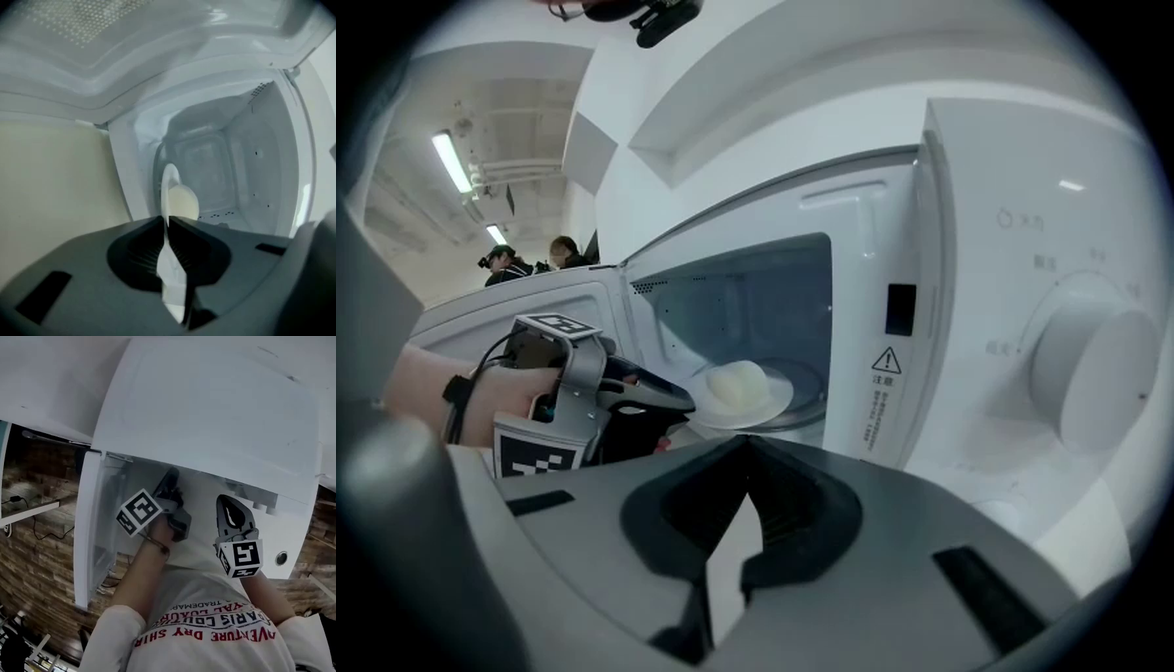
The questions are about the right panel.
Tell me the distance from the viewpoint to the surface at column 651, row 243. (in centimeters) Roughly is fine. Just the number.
18
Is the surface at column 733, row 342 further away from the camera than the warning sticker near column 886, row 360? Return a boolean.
True
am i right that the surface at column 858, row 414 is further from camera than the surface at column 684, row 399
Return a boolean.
False
